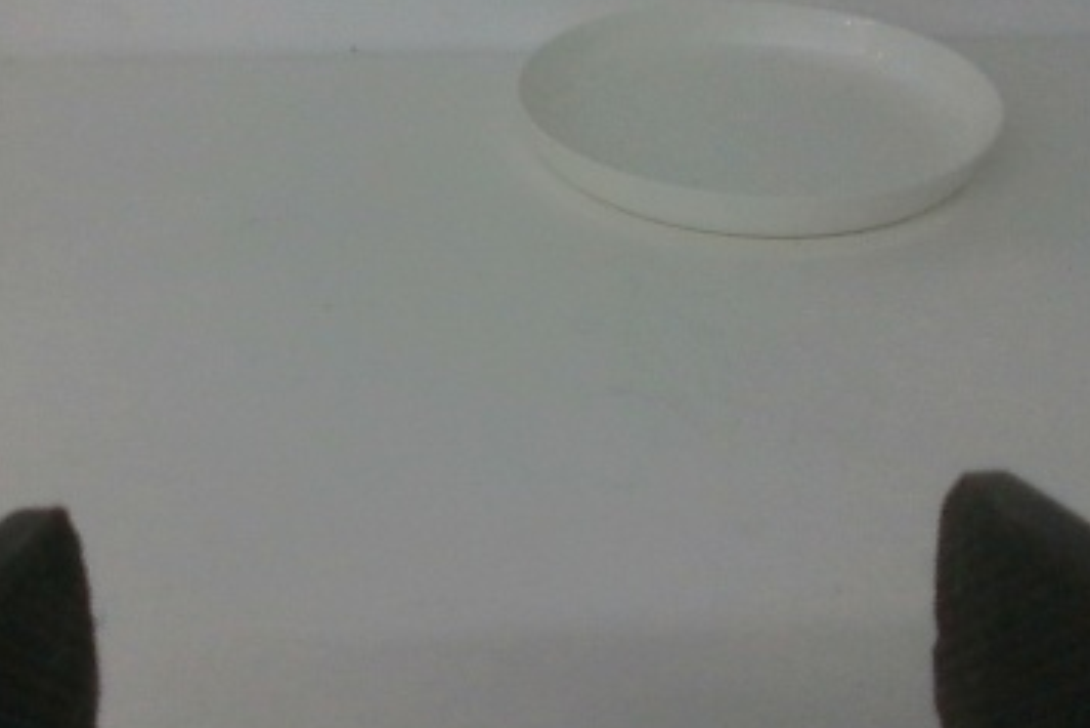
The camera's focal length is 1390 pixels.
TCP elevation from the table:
157 mm
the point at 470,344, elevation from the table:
0 mm
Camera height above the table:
241 mm
